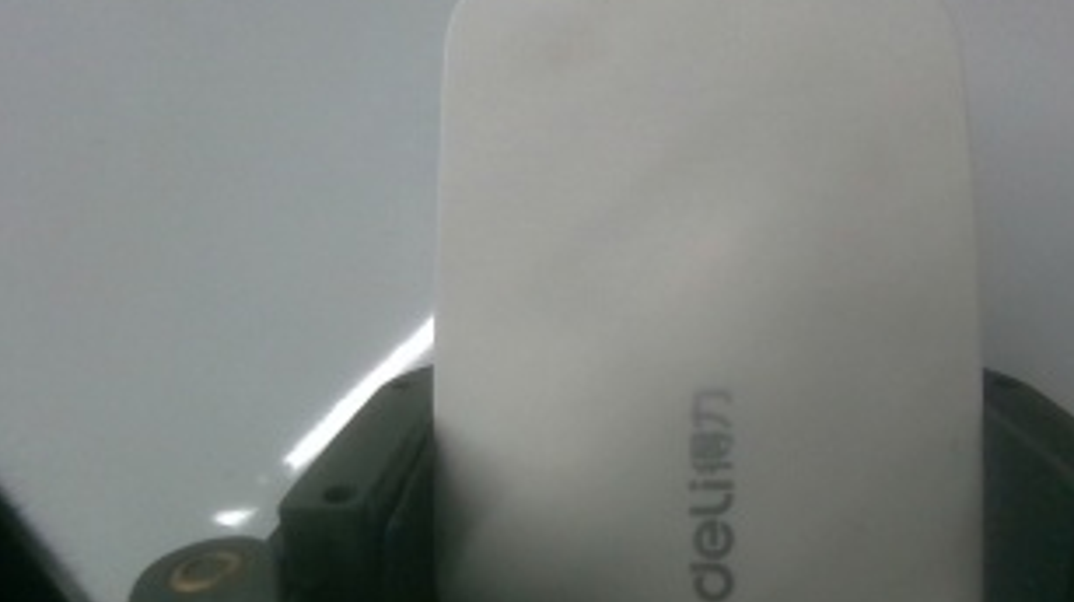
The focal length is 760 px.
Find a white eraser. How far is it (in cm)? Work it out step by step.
Pixel: (711, 502)
Endpoints: (439, 370), (977, 365)
Size in the image = sqrt((977 - 439)^2 + (370 - 365)^2) = 538 px
Real size: about 5.9 cm
Distance = focal length * real size / size in the image = 760 * 5.9 / 538 = 8.3 cm
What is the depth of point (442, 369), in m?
0.083
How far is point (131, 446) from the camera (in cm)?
11.2
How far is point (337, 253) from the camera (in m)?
0.115
